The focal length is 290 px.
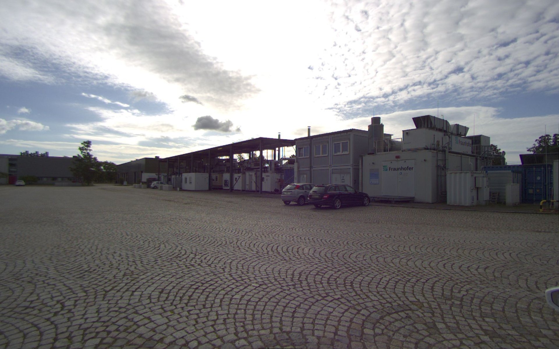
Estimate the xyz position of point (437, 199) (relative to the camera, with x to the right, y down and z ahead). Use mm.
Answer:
(10721, 1529, 19780)

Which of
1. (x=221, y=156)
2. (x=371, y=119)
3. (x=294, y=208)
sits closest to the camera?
(x=294, y=208)

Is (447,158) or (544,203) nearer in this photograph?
(544,203)

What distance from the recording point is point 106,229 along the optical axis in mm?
7824

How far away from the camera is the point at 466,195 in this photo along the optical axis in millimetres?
17551

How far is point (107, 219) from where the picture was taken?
953 cm

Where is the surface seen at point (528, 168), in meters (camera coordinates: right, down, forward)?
(17.19, -0.55, 19.92)

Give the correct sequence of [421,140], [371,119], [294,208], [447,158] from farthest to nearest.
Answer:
[371,119] > [447,158] > [421,140] > [294,208]

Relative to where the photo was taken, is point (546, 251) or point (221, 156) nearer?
point (546, 251)

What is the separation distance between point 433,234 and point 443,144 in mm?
15055

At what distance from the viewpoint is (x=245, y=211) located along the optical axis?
13986 millimetres

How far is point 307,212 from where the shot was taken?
14027 millimetres

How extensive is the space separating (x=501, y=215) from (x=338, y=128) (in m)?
14.1

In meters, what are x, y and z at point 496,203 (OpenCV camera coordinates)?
(13.05, 1.57, 17.39)

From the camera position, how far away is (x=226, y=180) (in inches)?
1876

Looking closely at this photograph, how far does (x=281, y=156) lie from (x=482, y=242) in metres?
32.7

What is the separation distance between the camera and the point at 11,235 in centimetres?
666

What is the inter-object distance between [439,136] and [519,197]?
22.1 ft

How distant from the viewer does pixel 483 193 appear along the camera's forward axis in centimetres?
1820

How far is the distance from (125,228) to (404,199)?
17.8m

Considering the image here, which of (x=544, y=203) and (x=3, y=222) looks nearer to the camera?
(x=3, y=222)

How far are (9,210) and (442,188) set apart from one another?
24.8m

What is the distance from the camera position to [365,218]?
12352mm
